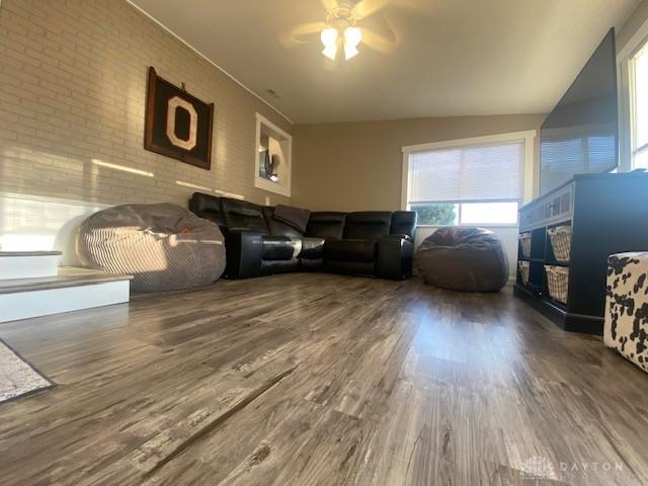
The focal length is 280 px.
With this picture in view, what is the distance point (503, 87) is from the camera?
3.22 metres

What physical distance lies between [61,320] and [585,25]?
13.4 feet

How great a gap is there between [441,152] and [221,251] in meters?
3.40

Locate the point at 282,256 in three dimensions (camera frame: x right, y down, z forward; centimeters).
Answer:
(-49, 16, 339)

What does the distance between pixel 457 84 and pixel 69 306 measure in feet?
13.1

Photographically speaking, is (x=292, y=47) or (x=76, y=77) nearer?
(x=76, y=77)

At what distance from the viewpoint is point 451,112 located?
13.0ft

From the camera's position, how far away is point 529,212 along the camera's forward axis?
8.43 feet

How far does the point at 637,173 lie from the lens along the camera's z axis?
56.4 inches

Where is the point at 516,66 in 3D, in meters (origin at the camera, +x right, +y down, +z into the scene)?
(1.93, -1.77, 2.84)

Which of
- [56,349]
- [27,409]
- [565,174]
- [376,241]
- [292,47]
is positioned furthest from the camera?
[376,241]

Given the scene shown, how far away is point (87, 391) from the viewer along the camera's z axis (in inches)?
29.7

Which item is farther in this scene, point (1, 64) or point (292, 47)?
point (292, 47)

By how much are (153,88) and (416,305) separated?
10.2 ft

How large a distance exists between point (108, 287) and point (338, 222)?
3237mm

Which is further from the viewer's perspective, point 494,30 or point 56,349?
point 494,30

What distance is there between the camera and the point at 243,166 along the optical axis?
13.0 ft

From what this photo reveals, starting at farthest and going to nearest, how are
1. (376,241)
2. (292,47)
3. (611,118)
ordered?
(376,241) > (292,47) > (611,118)

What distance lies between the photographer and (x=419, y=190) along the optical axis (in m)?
4.31

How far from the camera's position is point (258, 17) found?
252 cm

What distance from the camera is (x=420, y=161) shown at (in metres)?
4.30

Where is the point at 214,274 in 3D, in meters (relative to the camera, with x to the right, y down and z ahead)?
(-0.95, 0.28, 2.46)

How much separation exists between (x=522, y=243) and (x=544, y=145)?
945mm
